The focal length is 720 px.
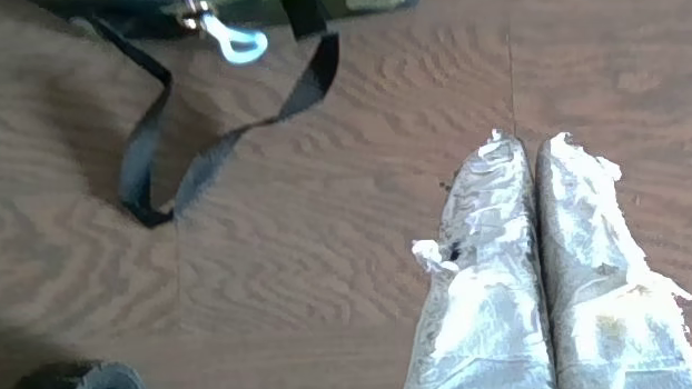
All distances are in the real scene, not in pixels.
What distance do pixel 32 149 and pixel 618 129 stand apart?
52.1cm

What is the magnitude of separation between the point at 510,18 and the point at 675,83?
154 mm

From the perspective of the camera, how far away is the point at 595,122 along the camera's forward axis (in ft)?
1.946

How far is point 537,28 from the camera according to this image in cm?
61.4

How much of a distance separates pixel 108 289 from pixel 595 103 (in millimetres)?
455

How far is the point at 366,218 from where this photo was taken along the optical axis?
0.629 m

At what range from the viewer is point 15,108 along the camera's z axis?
712 millimetres

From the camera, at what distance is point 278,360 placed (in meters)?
0.632

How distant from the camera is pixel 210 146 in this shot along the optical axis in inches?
26.09

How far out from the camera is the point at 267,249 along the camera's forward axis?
645 millimetres

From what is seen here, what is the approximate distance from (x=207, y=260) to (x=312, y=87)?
0.183 m

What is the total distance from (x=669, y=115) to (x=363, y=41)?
27.4cm

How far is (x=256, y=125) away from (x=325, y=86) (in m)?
0.077

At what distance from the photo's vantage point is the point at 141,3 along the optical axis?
551 mm

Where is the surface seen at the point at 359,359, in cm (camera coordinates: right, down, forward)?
(1.3, 14.1, 61.7)

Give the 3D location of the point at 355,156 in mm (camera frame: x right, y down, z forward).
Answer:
(10, -33, 637)

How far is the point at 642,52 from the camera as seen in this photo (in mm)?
590

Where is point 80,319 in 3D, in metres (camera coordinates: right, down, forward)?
(-0.228, 0.110, 0.676)
